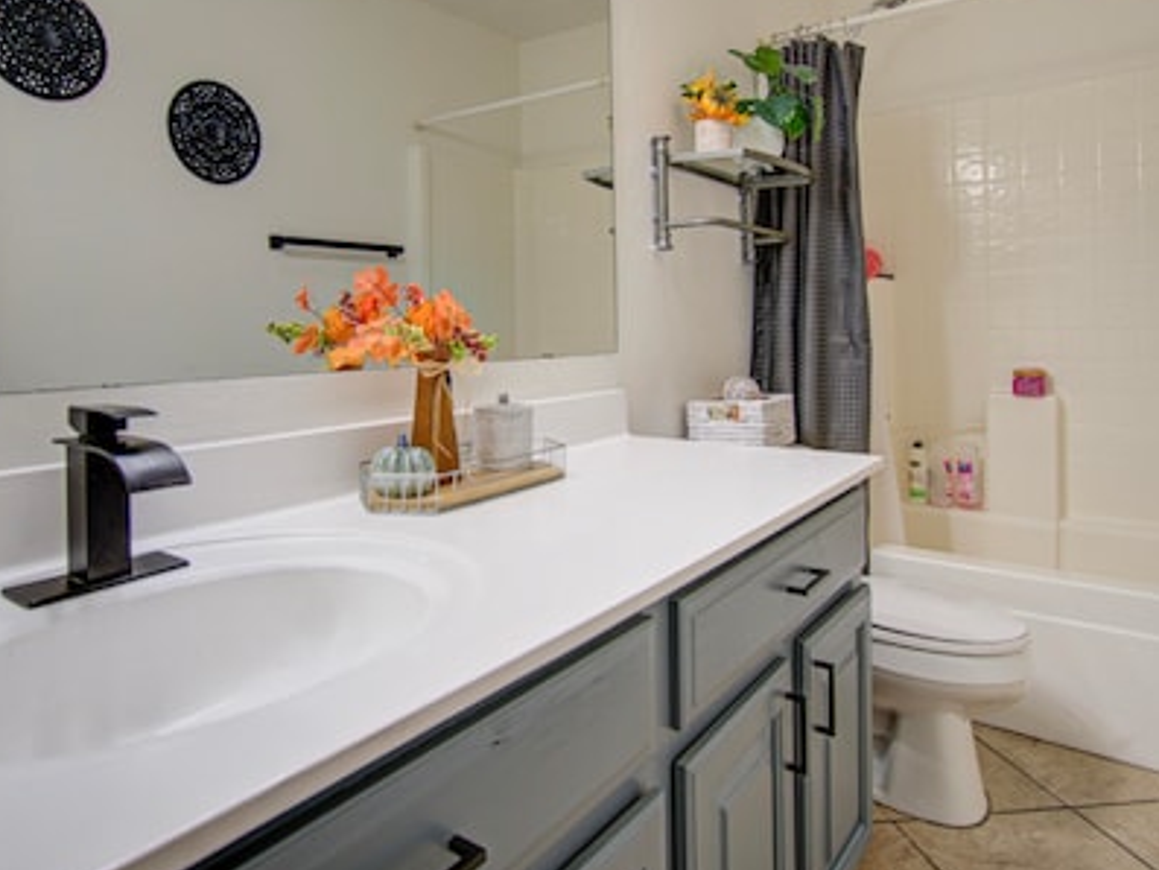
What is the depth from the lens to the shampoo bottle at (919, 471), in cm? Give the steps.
Edges: (918, 439), (917, 502)
True size across the view ~ 22.3 cm
Size in the image = sqrt((918 - 917)**2 + (502 - 439)**2) = 63 px
Focal length ~ 770 px
Distance = focal length * true size / size in the image = 770 * 22.3 / 63 = 272.6 cm
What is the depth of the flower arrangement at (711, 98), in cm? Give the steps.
Edges: (682, 99), (751, 99)
True size across the view ~ 16.7 cm
Size in the image = 751 - 682 = 69 px
Distance = focal length * true size / size in the image = 770 * 16.7 / 69 = 186.4 cm
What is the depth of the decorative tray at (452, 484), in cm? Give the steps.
Edges: (360, 489), (566, 471)
True size across the view ~ 28.4 cm
Size in the image = sqrt((566 - 360)**2 + (489 - 471)**2) = 207 px
Distance = focal length * true size / size in the image = 770 * 28.4 / 207 = 105.6 cm
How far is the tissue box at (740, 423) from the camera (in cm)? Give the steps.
Edges: (684, 424), (794, 419)
True size across the view ~ 26.1 cm
Size in the image = sqrt((794 - 684)**2 + (424 - 419)**2) = 110 px
Distance = focal length * true size / size in the image = 770 * 26.1 / 110 = 182.7 cm
